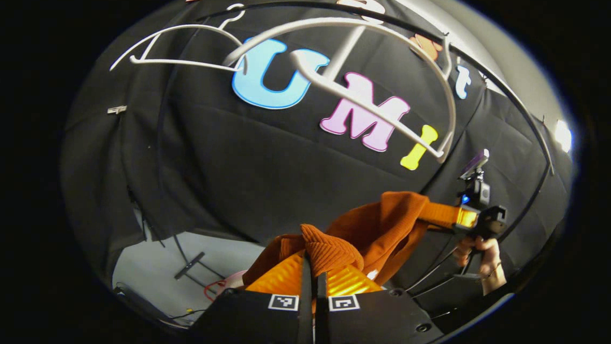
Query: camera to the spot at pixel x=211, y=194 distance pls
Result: 761 mm.
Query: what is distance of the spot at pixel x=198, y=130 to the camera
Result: 569 mm.
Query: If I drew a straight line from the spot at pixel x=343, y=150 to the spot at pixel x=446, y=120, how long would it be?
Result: 685 mm.
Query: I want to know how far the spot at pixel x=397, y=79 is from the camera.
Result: 572 mm.
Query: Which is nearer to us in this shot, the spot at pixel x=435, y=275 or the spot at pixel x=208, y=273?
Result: The spot at pixel x=435, y=275.
